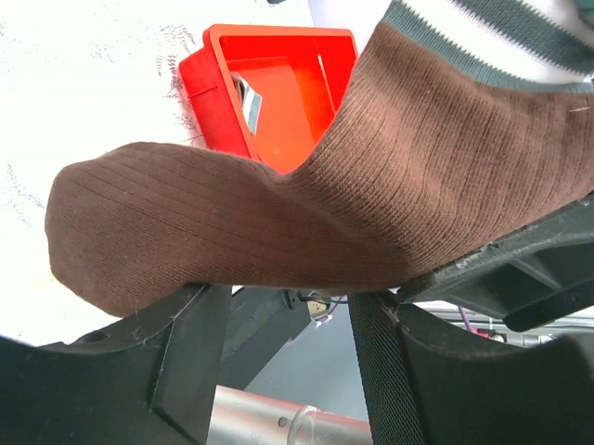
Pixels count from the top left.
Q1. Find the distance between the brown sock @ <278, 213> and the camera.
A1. About 10.3 cm.

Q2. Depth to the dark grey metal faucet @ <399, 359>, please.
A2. I can't answer that: there isn't a dark grey metal faucet in the photo.

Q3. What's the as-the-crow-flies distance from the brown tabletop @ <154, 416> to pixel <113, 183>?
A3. I can't tell, because I don't see any brown tabletop.

